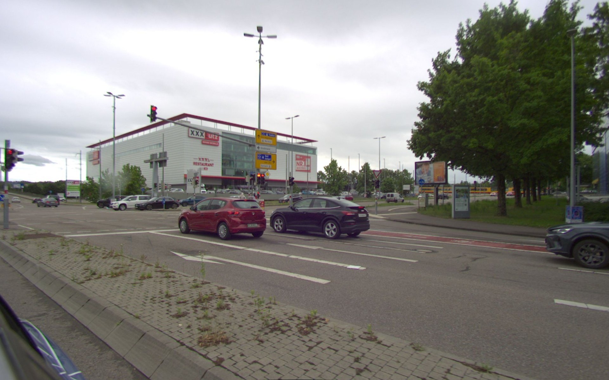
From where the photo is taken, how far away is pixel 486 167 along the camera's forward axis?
23180 mm

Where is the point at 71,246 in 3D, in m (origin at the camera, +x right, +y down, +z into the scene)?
(-5.44, 1.34, 7.55)

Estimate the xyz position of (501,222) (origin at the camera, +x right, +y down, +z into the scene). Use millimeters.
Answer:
(12350, 2023, 19381)

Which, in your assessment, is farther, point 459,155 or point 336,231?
point 459,155

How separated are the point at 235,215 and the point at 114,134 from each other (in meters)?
37.7

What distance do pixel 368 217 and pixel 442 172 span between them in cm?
2758

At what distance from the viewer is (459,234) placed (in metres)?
14.8

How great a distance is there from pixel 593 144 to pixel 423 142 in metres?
10.4

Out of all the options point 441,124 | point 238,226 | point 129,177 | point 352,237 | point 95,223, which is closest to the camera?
point 238,226

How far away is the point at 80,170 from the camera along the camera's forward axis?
6897 cm

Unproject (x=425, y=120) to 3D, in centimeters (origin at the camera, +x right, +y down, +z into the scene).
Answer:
(890, -469, 2233)

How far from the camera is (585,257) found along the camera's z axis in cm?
736

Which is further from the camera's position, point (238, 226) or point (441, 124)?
point (441, 124)

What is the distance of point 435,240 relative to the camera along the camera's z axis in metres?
12.0

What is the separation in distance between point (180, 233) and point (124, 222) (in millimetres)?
7132

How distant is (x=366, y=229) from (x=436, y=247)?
2.68 metres

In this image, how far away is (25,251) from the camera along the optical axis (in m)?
6.86

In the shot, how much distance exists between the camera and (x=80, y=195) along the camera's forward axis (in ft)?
226

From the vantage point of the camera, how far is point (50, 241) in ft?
27.8

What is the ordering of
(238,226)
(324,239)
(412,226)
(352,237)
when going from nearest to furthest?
(238,226) → (324,239) → (352,237) → (412,226)

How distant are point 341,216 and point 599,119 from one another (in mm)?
20255

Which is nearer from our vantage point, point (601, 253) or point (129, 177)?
point (601, 253)

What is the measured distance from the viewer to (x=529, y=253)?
9364mm
